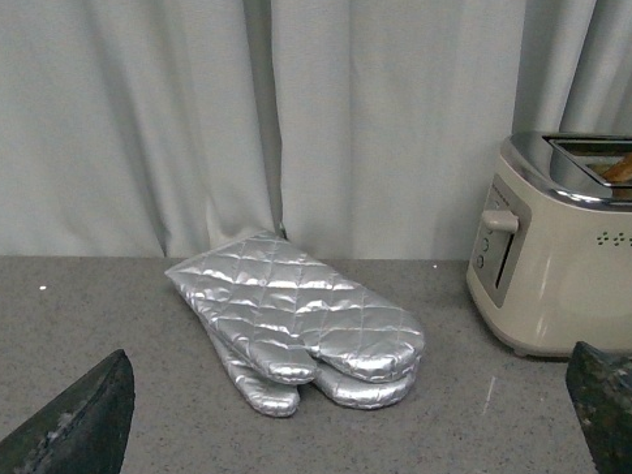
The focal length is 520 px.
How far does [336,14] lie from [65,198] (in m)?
0.377

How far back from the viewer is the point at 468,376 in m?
0.500

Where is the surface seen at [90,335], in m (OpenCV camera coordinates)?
(-0.234, 0.102, 0.524)

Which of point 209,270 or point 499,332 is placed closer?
point 499,332

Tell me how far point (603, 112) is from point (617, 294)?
9.93 inches

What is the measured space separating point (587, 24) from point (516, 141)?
139 mm

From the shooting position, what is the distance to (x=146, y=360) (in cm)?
49.6

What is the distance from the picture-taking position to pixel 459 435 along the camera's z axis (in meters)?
0.437

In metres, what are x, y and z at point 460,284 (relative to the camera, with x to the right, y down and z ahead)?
(0.176, 0.059, 0.641)

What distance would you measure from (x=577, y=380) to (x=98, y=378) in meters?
0.085

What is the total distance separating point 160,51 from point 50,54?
0.110m

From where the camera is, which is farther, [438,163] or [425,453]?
[438,163]

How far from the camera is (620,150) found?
55.3 cm

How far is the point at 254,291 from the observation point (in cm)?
55.3

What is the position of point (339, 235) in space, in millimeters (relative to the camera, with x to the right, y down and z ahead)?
(29, -2, 660)

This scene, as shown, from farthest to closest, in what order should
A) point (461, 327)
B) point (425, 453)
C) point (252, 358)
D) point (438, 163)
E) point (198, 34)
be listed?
point (438, 163)
point (461, 327)
point (198, 34)
point (252, 358)
point (425, 453)

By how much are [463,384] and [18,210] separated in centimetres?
54.9

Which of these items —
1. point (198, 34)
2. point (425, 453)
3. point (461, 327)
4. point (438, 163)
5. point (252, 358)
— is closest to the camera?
point (425, 453)

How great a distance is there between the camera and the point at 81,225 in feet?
2.091

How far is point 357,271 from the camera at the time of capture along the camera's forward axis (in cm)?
65.5

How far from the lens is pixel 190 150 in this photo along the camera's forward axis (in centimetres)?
61.0

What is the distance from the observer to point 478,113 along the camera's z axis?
1.884 ft

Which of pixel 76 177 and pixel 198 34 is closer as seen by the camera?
pixel 198 34
